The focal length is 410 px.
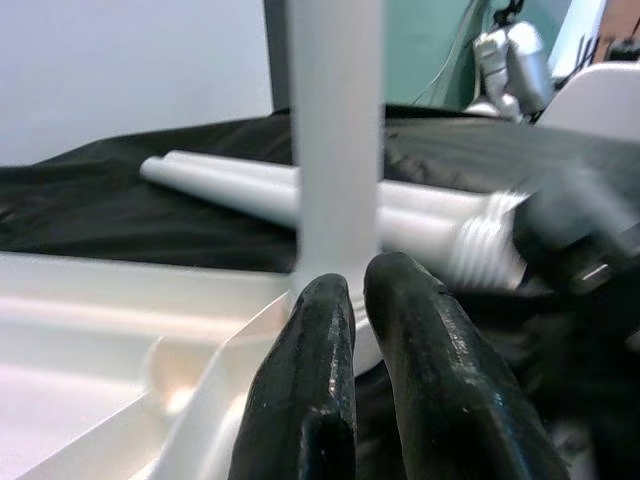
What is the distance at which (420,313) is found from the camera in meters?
0.071

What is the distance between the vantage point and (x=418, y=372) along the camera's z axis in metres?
0.062

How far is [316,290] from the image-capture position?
0.282ft

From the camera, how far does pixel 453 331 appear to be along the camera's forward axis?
0.215ft

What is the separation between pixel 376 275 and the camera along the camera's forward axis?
91mm

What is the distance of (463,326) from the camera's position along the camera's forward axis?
0.067 meters

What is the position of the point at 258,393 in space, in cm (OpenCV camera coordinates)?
(-1.0, 2.4, 6.3)

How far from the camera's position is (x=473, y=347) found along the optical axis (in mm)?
63

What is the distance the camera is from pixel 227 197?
1.108 feet

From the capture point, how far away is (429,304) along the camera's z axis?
7.2 centimetres

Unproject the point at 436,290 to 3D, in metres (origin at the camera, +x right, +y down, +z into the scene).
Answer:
(0.021, 0.010, 0.077)

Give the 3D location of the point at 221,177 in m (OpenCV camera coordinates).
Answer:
(-0.088, -0.053, 0.348)
